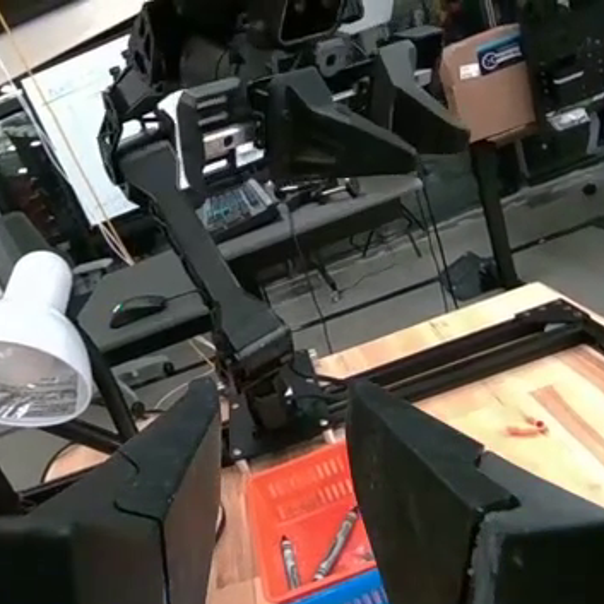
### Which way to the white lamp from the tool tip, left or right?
left

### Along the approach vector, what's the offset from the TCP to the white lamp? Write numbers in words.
three hundred thirty millimetres

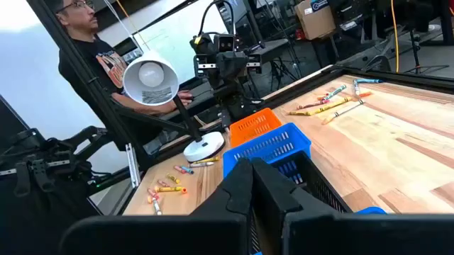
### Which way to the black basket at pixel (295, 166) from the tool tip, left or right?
right

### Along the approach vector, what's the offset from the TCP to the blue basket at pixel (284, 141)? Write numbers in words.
three hundred thirty millimetres

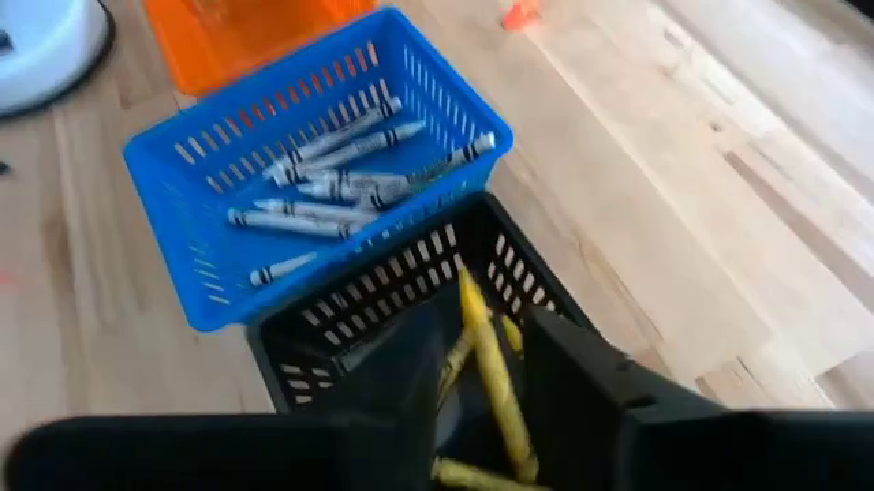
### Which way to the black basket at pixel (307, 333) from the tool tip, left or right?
left

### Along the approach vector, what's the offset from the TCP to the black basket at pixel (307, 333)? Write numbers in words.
sixty-nine millimetres

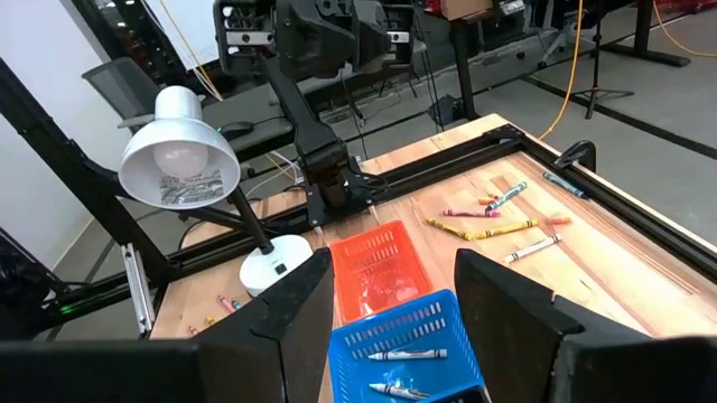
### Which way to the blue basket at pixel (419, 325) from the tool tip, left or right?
right

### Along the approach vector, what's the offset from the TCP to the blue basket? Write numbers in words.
two hundred fifty-four millimetres

